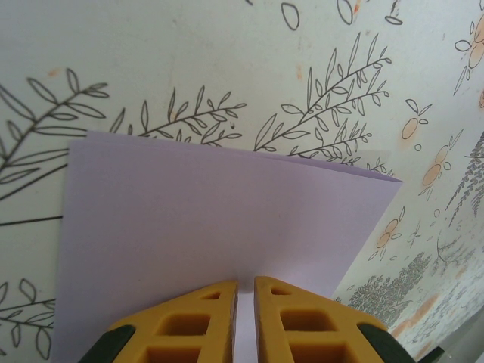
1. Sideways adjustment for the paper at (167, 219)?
Roughly 1.8 cm to the left.
